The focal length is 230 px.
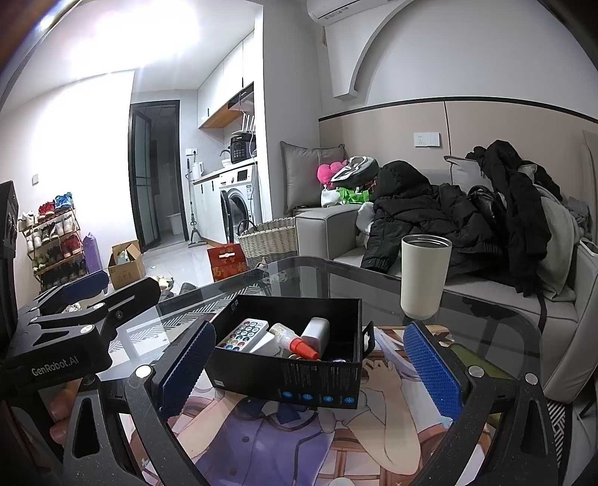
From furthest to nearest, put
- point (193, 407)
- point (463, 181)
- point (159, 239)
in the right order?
point (159, 239) → point (463, 181) → point (193, 407)

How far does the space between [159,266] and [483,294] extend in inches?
104.41

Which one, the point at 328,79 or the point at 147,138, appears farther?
the point at 147,138

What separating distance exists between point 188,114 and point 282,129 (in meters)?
2.173

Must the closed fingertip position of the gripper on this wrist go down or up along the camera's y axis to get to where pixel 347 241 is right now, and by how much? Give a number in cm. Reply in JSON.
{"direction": "up", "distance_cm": 11.5}

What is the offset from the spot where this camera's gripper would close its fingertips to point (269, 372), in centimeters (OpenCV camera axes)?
(-4.0, 7.2, 7.1)

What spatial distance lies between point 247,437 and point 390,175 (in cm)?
112.8

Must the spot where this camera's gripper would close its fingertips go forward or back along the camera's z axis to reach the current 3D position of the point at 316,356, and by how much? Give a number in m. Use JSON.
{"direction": "forward", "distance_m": 0.110}

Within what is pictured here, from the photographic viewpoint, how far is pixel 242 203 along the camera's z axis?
1693 millimetres

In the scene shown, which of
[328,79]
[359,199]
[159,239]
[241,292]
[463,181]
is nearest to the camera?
[241,292]

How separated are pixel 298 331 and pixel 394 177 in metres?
0.951

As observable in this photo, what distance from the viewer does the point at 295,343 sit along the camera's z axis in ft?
0.828

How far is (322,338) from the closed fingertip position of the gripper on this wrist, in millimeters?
155

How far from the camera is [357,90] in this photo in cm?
135.9

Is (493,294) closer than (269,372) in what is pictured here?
No

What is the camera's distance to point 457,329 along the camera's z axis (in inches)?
11.94

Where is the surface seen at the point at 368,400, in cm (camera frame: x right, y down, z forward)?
(6.4, 15.4, 21.1)

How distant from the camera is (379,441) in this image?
159 millimetres

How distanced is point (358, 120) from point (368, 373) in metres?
1.667

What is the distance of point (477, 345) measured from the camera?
0.841 feet

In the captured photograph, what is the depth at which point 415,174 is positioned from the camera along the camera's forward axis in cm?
98.1

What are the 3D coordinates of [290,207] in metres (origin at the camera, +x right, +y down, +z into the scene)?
(-0.134, -0.363, 1.579)

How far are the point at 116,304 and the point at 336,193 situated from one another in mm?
1336

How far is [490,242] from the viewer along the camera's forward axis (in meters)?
0.571

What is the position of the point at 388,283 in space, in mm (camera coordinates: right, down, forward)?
(179, 55, 501)

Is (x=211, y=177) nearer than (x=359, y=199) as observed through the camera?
No

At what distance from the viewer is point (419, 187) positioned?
0.974 metres
